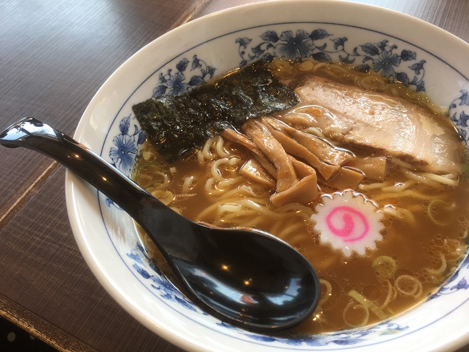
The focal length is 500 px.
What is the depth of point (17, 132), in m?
0.208
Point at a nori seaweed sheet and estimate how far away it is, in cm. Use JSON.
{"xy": [211, 109], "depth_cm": 27.5}
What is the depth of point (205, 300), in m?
0.205
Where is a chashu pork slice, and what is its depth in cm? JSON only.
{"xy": [383, 125], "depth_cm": 26.9}
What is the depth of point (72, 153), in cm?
20.9
